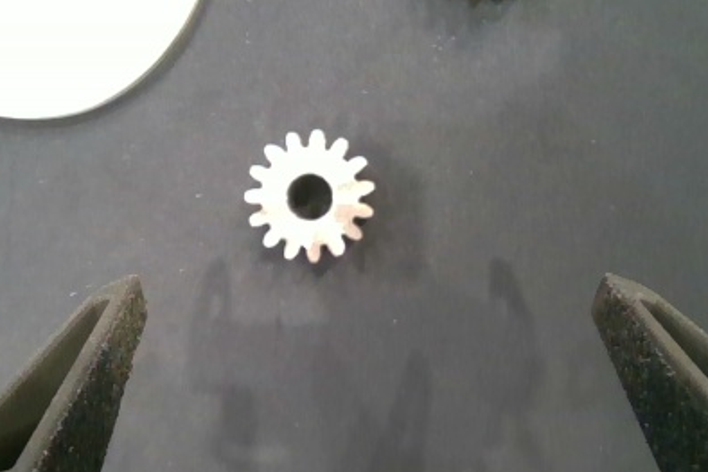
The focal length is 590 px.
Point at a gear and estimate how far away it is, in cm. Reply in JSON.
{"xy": [309, 192], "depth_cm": 20.8}
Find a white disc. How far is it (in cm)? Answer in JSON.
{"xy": [29, 58], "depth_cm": 20.4}
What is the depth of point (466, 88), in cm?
20.2
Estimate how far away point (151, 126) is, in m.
0.21
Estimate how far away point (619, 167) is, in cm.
20.3
